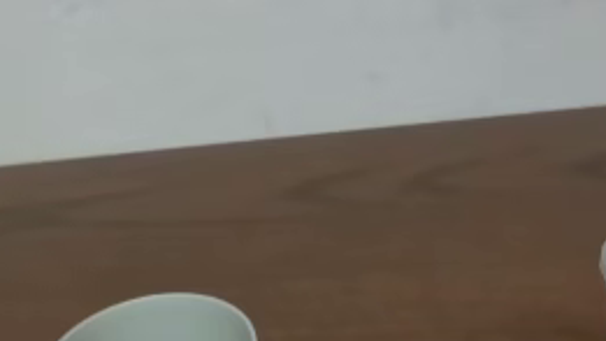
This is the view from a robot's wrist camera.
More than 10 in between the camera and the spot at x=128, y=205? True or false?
True

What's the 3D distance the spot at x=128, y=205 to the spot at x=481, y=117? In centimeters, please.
28.4 cm

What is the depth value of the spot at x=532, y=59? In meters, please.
0.585 m

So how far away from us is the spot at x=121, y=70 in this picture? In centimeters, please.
59.0 cm

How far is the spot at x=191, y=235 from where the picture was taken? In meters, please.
0.497 m

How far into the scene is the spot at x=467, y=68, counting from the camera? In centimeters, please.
58.9 cm

